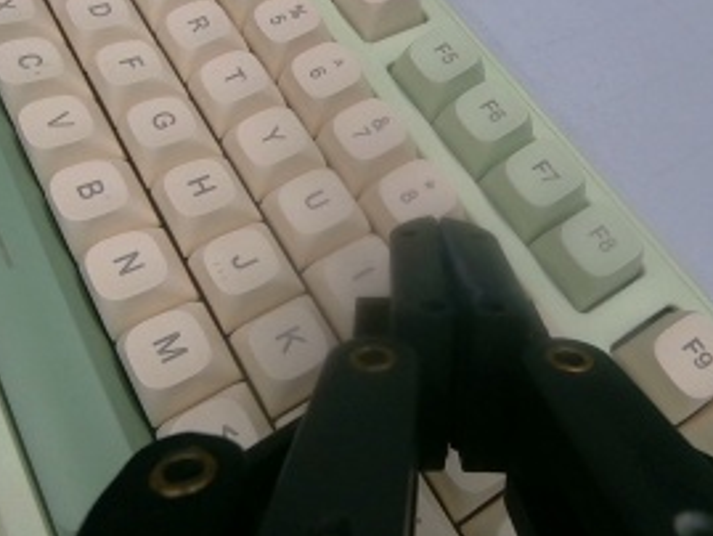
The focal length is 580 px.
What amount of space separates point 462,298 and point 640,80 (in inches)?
6.31

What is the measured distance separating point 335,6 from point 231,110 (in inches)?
1.79

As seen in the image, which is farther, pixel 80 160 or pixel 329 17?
pixel 329 17

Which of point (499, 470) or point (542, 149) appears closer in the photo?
point (499, 470)

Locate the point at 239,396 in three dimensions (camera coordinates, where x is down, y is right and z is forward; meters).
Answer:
(0.023, -0.020, 0.104)

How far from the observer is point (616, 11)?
0.697ft

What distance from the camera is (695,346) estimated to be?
0.352 feet

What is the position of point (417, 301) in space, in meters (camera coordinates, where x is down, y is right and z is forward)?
(0.005, 0.009, 0.081)

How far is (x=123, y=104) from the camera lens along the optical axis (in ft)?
0.422

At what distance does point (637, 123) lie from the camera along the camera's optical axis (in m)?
0.187

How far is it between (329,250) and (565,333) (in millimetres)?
51

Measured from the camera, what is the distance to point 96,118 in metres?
0.128

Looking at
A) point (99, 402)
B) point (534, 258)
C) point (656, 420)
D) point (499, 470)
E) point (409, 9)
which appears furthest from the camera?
point (409, 9)

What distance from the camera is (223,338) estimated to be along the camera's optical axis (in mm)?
113

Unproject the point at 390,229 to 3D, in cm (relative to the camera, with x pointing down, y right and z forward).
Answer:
(-0.8, 0.7, 11.9)

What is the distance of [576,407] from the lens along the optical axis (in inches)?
2.47

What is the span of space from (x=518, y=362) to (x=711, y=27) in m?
0.213

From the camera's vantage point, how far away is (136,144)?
0.124 m

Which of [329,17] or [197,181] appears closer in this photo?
[197,181]

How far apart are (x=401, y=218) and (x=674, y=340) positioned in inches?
2.30

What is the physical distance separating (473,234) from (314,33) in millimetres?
73

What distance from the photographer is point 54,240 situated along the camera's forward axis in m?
0.118

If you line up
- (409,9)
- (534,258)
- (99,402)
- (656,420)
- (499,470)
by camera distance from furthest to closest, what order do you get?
(409,9), (534,258), (99,402), (499,470), (656,420)
